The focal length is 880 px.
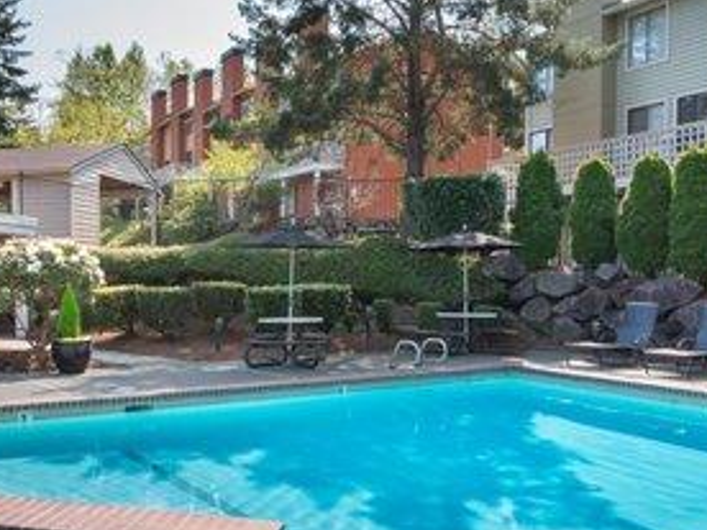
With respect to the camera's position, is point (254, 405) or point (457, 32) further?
point (457, 32)

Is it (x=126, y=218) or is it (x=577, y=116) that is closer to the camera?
(x=577, y=116)

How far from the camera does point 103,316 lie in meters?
17.4

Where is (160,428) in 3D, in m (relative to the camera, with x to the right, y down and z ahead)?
(-2.31, 1.97, 10.25)

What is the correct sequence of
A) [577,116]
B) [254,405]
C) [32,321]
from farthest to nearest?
[577,116]
[32,321]
[254,405]

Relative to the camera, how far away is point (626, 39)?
24.3m

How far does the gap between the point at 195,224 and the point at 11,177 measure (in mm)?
5421

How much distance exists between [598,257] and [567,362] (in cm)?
477

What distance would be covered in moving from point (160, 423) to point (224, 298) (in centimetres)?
664

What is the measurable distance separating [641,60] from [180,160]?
23774 millimetres

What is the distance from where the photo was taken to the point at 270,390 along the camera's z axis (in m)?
12.2

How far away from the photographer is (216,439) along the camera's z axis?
998cm

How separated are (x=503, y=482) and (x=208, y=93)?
32388 millimetres

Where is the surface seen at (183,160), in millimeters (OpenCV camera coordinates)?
(-8245, -5081, 41831)

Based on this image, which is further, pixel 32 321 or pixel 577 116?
pixel 577 116

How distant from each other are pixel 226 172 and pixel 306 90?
8.37 metres

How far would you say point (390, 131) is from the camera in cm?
2294

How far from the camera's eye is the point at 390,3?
66.6 ft

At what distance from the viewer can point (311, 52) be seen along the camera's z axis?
798 inches

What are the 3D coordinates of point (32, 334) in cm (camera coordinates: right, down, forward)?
(-536, 115, 1400)

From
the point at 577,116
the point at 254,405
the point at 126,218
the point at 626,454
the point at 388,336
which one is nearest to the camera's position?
the point at 626,454

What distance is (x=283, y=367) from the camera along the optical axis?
46.4 feet

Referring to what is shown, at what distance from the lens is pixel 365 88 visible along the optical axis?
780 inches
